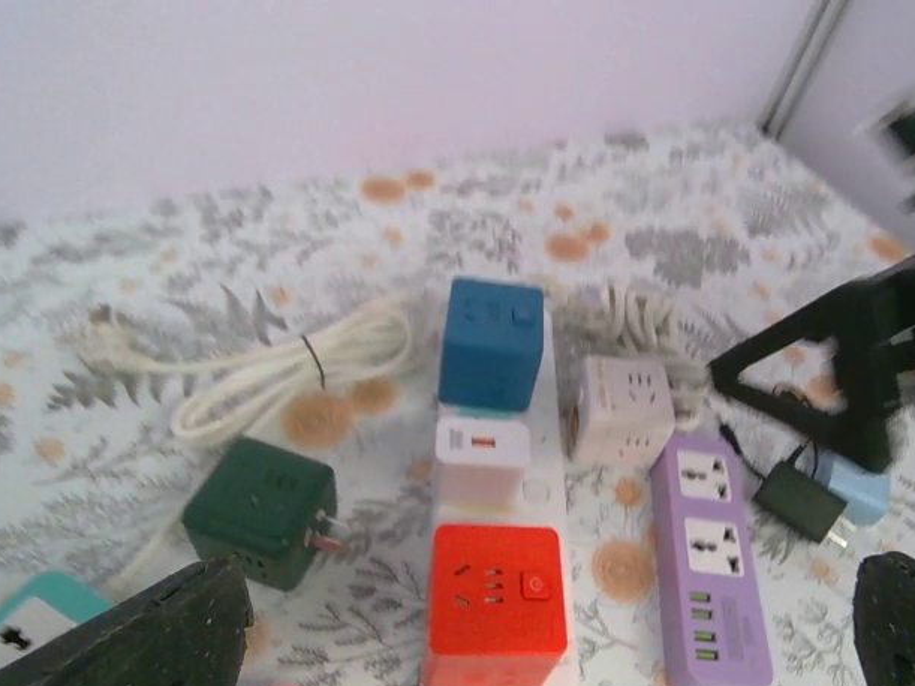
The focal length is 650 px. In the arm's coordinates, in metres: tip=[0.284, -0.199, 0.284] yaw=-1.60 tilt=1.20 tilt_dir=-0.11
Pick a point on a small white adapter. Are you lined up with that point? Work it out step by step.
Small white adapter: pixel (481, 454)
Going straight down, the gripper lands: below the image
Error right in the image ≈ 0.004 m
Error up in the image ≈ 0.156 m
Image right, in the arm's axes = (cos(yaw), sin(yaw)) = (cos(-1.60), sin(-1.60)) = (-0.029, -1.000)
Image up, in the arm's axes = (-sin(yaw), cos(yaw)) = (1.000, -0.029)
Move = error right * image right + error up * image up = 0.004 * (-0.029, -1.000) + 0.156 * (1.000, -0.029) = (0.156, -0.009) m
New position = tip + move = (0.284, -0.199) + (0.156, -0.009) = (0.440, -0.208) m
Distance to move = sqrt(0.156^2 + (-0.009)^2) = 0.156 m
Lined up (within 0.02 m)? 0.156 >= 0.02, so no
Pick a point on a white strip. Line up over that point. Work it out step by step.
White strip: pixel (551, 502)
Going straight down, the gripper lands: below the image
Error right in the image ≈ 0.052 m
Error up in the image ≈ 0.163 m
Image right, in the arm's axes = (cos(yaw), sin(yaw)) = (cos(-1.60), sin(-1.60)) = (-0.029, -1.000)
Image up, in the arm's axes = (-sin(yaw), cos(yaw)) = (1.000, -0.029)
Move = error right * image right + error up * image up = 0.052 * (-0.029, -1.000) + 0.163 * (1.000, -0.029) = (0.161, -0.057) m
New position = tip + move = (0.284, -0.199) + (0.161, -0.057) = (0.445, -0.256) m
Distance to move = sqrt(0.161^2 + (-0.057)^2) = 0.171 m
Already lined up (within 0.02 m)? 0.171 >= 0.02, so no
